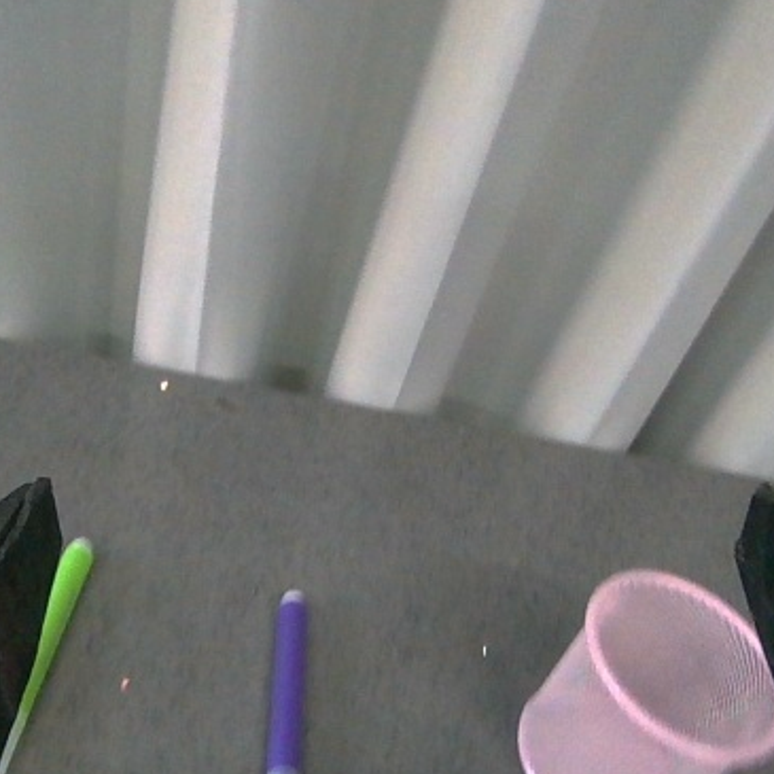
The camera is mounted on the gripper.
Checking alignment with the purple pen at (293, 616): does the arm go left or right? Left, judging by the image.
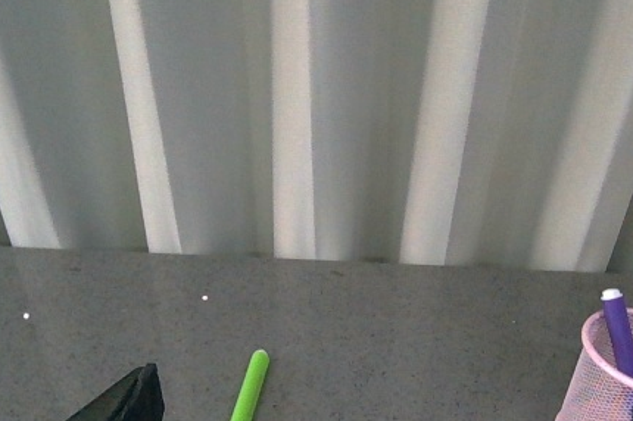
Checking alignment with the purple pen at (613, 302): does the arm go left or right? Right, judging by the image.
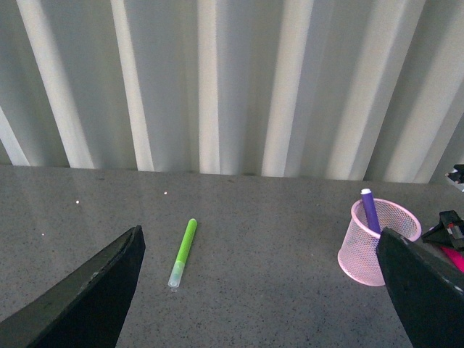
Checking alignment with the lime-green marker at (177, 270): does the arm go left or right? Left, judging by the image.
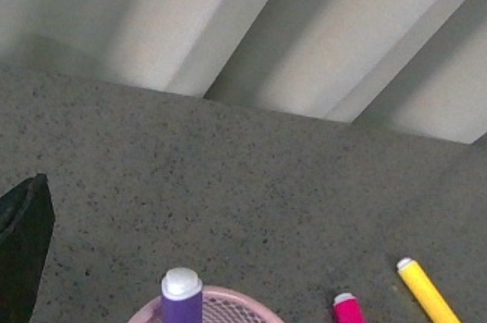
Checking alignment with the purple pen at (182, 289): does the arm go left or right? Left, judging by the image.
